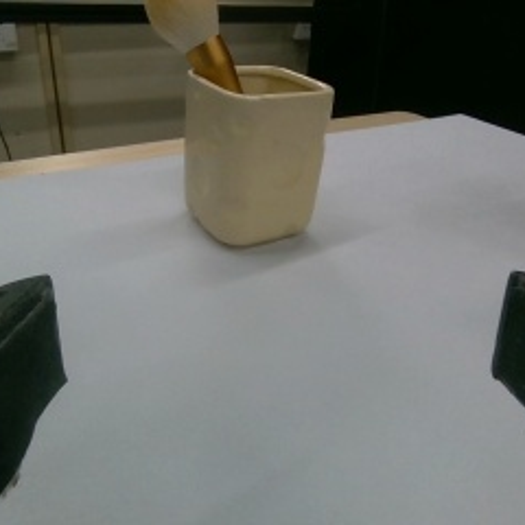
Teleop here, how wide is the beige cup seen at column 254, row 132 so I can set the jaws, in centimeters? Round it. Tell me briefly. Around 9 cm across.
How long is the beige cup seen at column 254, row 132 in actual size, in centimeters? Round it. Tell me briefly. Around 13 cm long.
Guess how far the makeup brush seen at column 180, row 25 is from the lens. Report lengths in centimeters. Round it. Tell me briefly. Roughly 29 cm.
